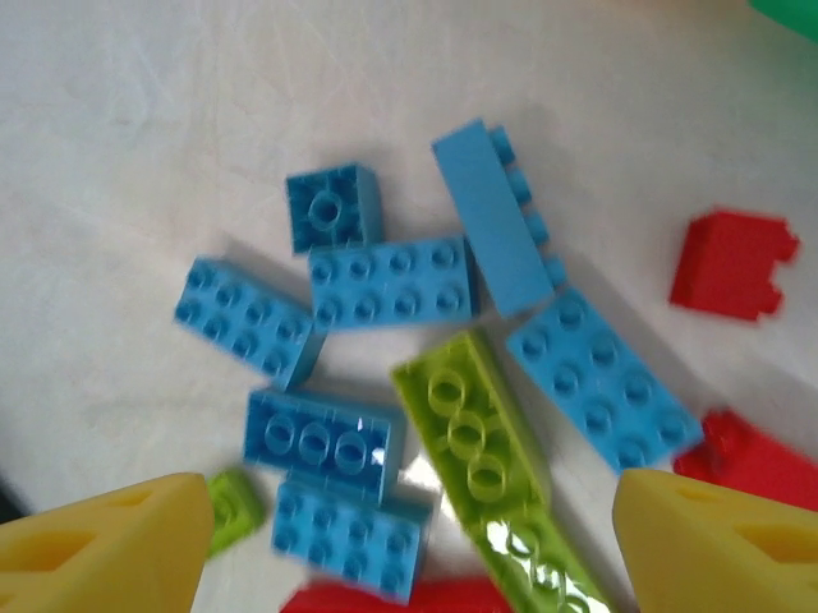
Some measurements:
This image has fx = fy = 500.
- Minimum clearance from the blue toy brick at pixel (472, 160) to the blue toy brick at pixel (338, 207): 3.0 centimetres
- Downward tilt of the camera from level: 72 degrees
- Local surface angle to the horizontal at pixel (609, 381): 1 degree
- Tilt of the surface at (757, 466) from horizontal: 2 degrees
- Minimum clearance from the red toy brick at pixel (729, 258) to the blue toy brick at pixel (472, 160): 3.6 centimetres
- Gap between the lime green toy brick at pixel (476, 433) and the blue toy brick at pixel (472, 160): 1.1 centimetres
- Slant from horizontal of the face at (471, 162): 1 degree
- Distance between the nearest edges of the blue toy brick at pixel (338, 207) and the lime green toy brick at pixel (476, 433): 4.6 centimetres
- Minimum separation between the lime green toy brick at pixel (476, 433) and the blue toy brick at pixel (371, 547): 2.4 centimetres
